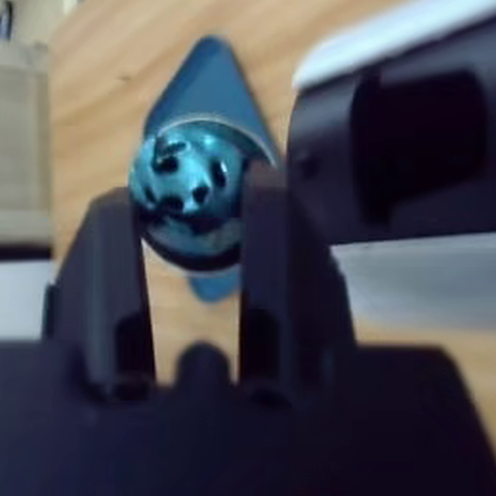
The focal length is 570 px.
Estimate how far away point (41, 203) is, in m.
1.14
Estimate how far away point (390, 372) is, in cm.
6.0
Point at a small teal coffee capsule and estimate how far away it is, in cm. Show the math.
Pixel: (184, 178)
Endpoints: (168, 259), (217, 119)
Span in pixels = √((217 − 168)² + (259 − 119)²) = 148 px
True span ≈ 2.9 cm
Distance = focal length × true span / span in pixels = 570 × 2.9 / 148 = 11.2 cm
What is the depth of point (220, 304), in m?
0.55
